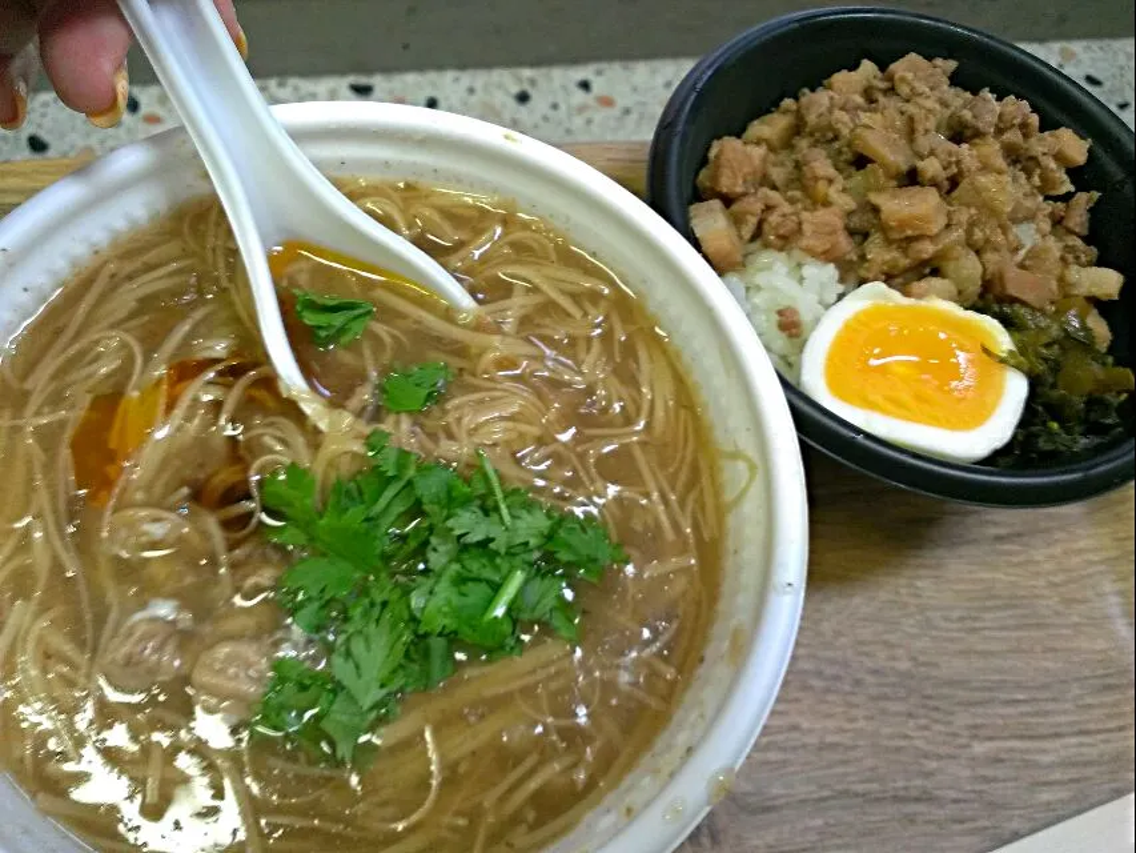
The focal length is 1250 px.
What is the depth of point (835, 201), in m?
0.30
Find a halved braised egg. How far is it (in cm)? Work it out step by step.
Pixel: (915, 372)
Edges: (811, 335), (1019, 412)
Size in the image = √((1019 - 811)² + (412 - 335)²) = 222 px
Physical size ≈ 5.0 cm
Depth = focal length · physical size / size in the image = 1250 · 5.0 / 222 = 28.2 cm
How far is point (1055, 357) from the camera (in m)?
0.29
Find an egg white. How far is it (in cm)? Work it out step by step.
Pixel: (896, 425)
Edges: (809, 337), (1011, 431)
Size in the image = √((1011 - 809)² + (431 - 337)²) = 223 px
Physical size ≈ 5.0 cm
Depth = focal length · physical size / size in the image = 1250 · 5.0 / 223 = 28.0 cm
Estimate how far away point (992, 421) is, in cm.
27.9
